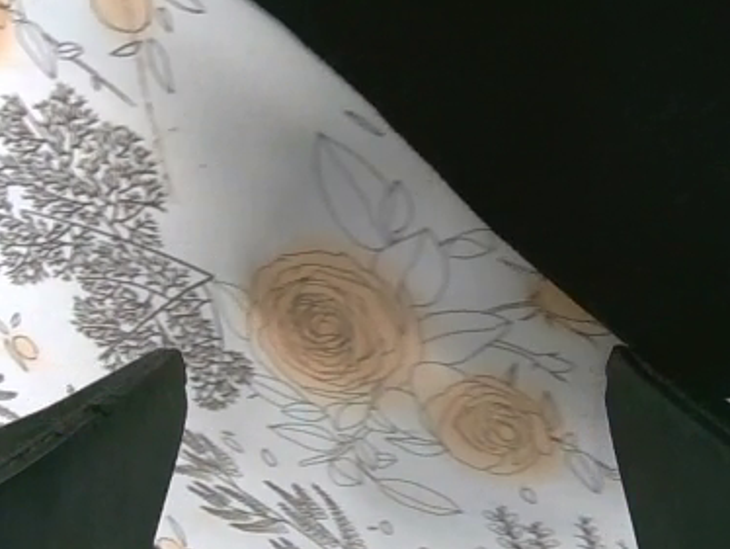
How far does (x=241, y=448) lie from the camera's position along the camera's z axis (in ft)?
0.650

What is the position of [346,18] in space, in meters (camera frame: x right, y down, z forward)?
(-0.003, -0.044, 0.132)

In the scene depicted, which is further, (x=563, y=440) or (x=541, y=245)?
(x=563, y=440)

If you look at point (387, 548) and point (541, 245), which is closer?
point (541, 245)

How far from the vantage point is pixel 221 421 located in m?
0.196

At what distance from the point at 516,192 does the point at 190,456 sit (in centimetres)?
11.9

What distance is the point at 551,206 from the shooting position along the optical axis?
13.7 cm

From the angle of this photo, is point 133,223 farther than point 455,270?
Yes

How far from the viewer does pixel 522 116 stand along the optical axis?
13.0 centimetres

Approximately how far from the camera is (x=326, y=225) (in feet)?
0.515

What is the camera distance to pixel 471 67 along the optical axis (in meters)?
0.128

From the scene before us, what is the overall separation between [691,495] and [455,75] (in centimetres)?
7.6

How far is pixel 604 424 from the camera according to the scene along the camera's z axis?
0.158m

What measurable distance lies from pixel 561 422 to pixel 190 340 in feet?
0.289

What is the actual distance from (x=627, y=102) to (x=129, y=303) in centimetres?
12.3

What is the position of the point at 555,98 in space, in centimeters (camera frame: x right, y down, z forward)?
(3.2, -2.9, 12.5)

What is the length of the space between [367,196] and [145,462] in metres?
0.063

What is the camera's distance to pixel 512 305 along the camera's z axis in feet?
0.497

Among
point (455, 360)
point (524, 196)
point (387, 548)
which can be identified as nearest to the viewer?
point (524, 196)

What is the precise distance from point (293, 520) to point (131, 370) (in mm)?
92

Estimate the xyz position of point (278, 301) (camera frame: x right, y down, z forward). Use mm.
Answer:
(-19, 6, 171)

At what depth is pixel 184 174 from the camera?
16.3cm

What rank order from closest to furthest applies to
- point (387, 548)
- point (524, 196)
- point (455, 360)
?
point (524, 196) < point (455, 360) < point (387, 548)
